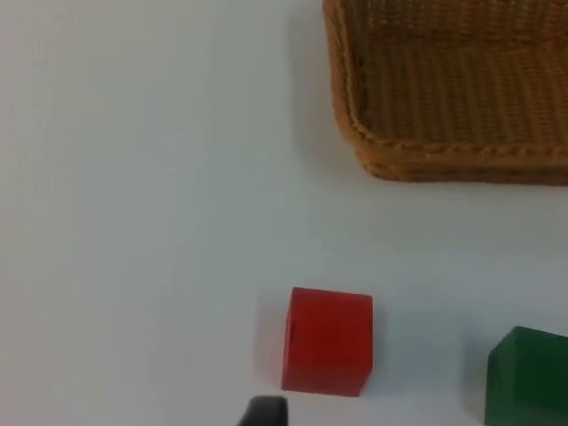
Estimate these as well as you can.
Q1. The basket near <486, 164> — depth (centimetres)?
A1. That's 47.0 centimetres.

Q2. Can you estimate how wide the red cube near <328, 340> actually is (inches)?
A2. Around 2.0 inches, I'd say.

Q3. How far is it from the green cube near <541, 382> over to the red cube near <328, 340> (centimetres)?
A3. I'd say 12.6 centimetres.

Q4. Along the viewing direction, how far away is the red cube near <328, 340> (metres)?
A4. Its depth is about 0.401 metres.

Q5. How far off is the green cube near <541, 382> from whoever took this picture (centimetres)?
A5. That's 40.5 centimetres.

